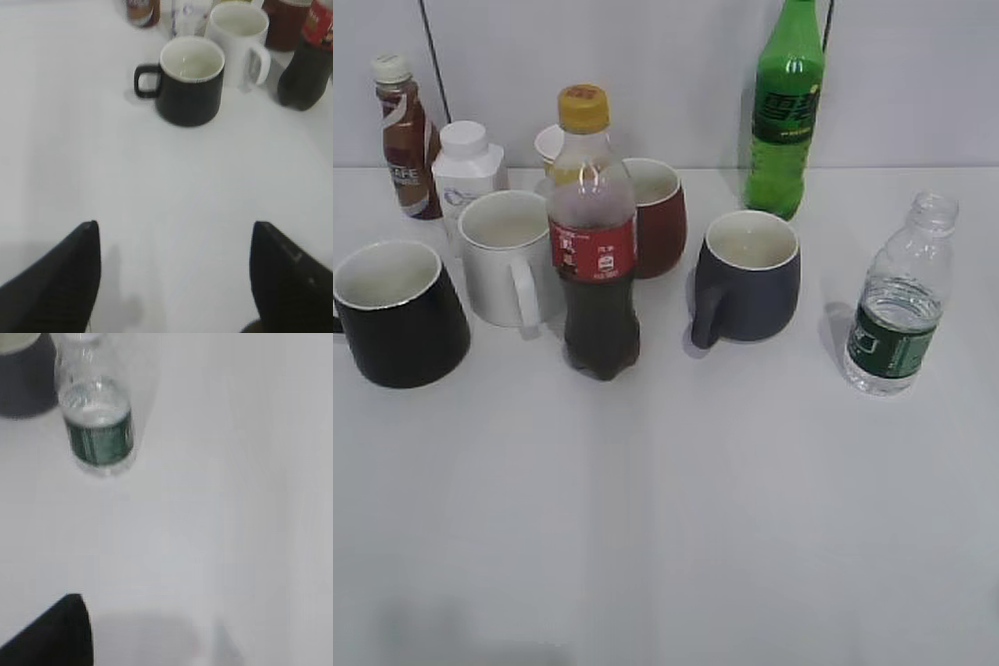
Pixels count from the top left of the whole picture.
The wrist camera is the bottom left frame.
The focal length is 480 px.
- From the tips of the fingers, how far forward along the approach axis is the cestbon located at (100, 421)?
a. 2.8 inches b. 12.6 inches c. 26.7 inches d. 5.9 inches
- b.
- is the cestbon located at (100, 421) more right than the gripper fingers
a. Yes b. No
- b.
